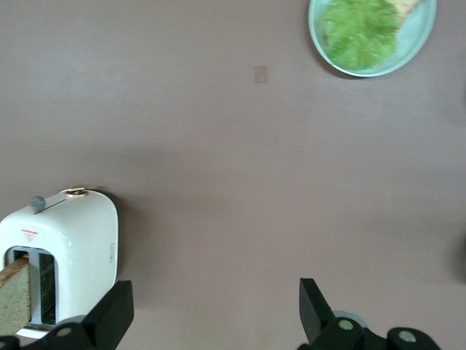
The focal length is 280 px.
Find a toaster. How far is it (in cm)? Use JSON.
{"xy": [67, 231], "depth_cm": 44.0}
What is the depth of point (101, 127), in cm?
55.3
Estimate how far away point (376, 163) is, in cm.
53.0
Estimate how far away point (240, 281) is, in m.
0.603
